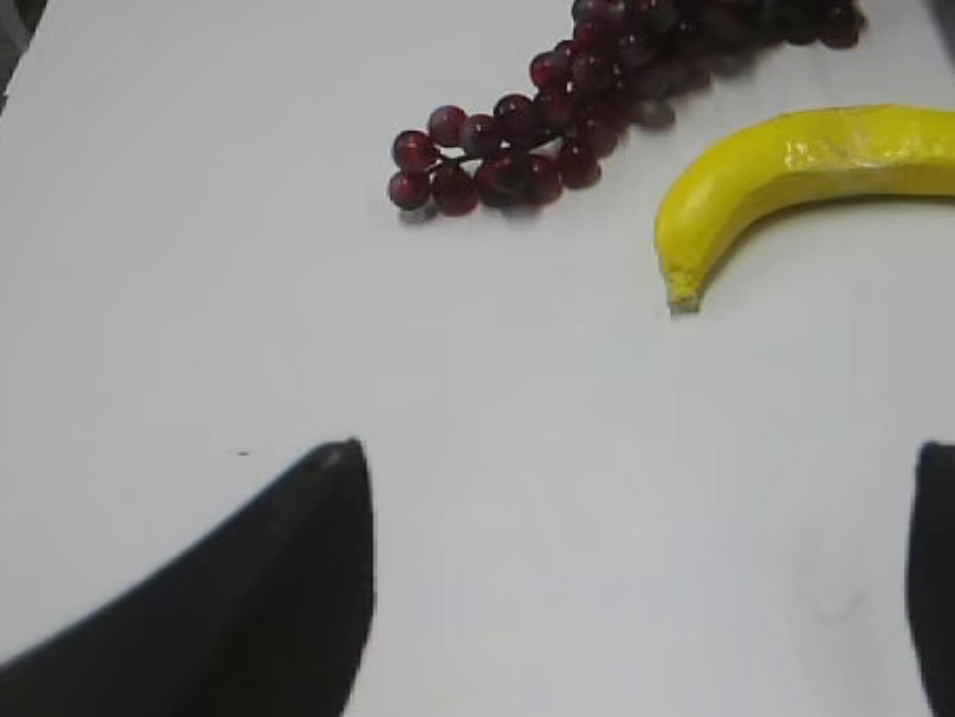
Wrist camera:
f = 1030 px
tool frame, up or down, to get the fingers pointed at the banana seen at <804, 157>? down
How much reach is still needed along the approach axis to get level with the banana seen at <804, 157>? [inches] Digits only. 11.1
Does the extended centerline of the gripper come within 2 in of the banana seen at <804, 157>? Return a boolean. false
